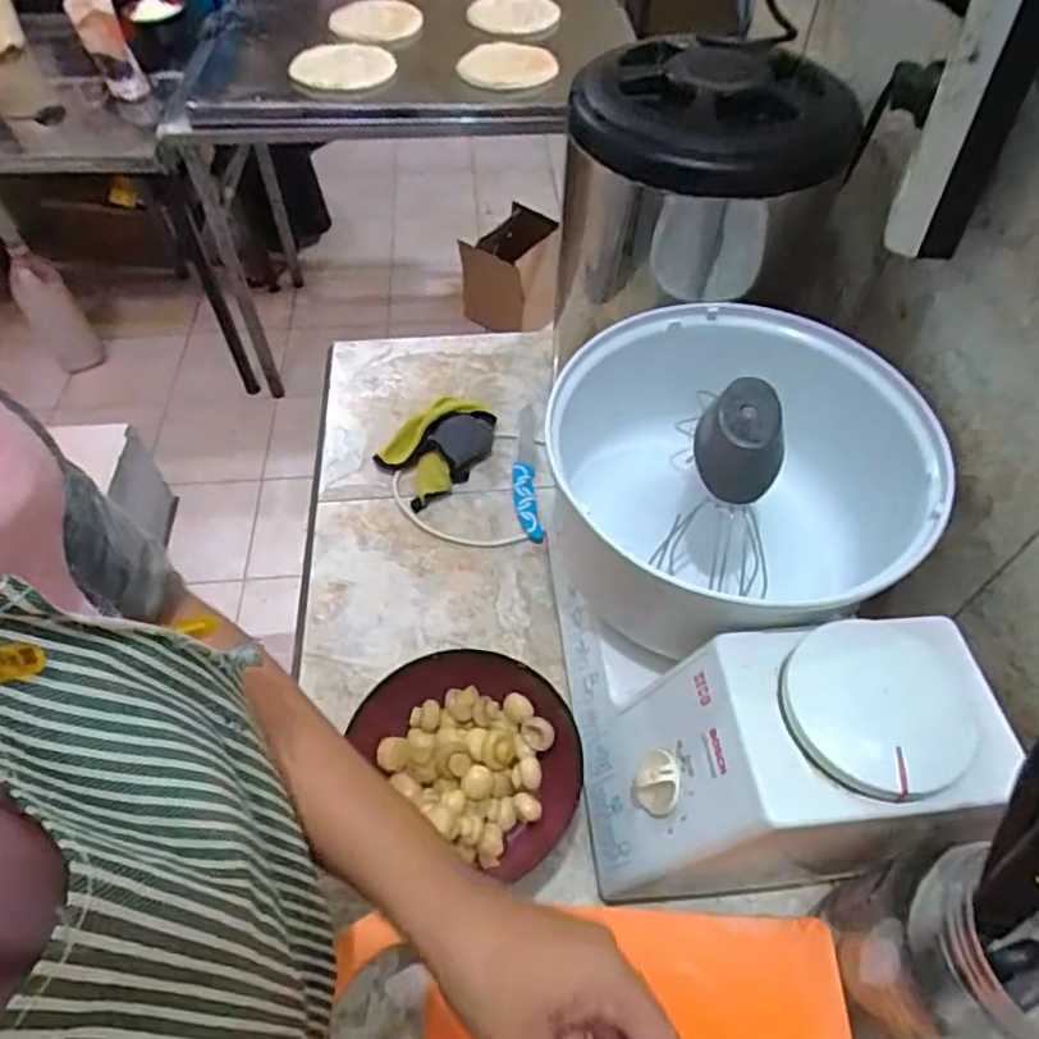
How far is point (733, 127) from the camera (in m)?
0.518
